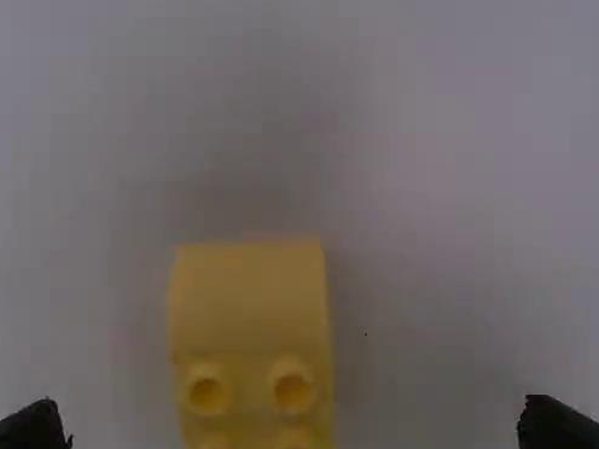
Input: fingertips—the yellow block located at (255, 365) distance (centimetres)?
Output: 1.6
